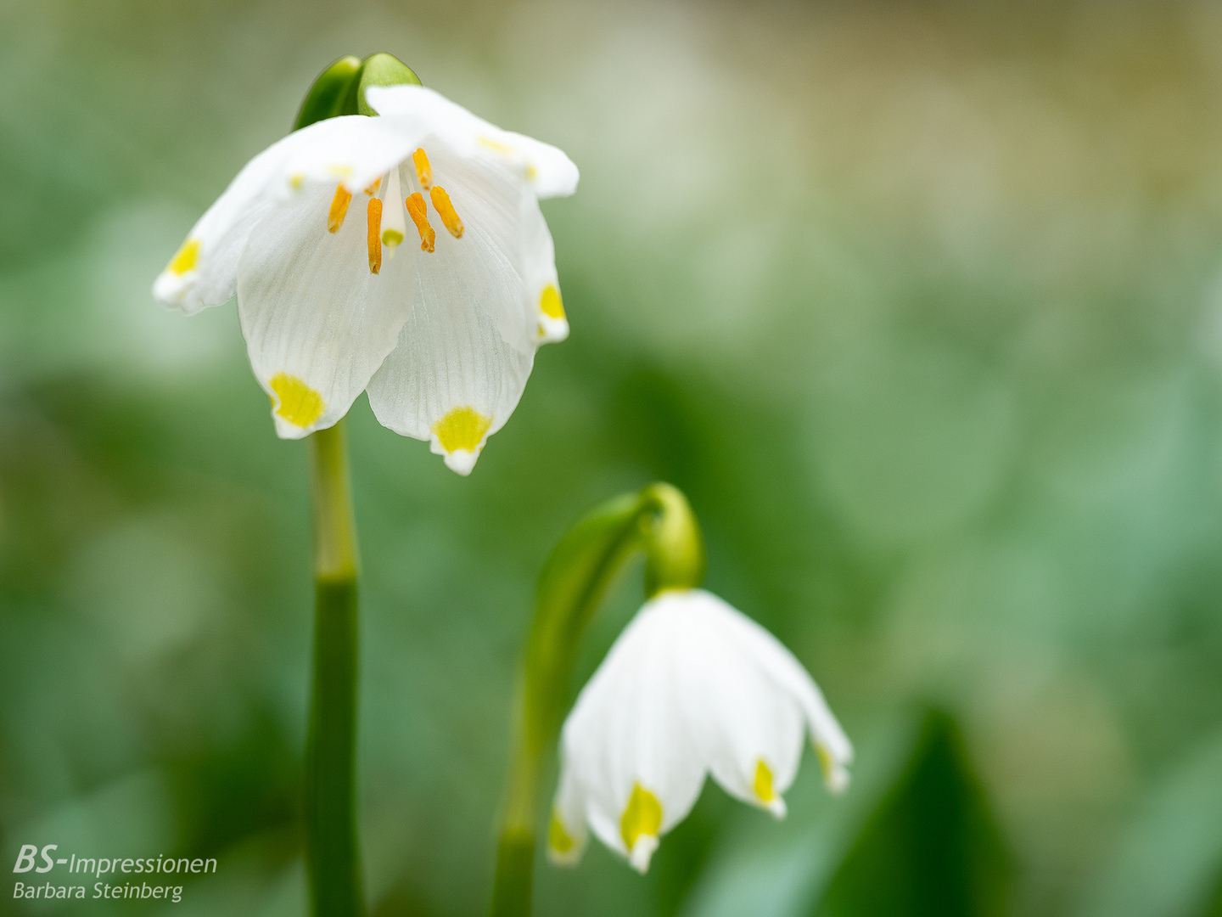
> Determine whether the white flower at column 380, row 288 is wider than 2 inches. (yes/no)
no
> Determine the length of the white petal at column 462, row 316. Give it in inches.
0.8 inches
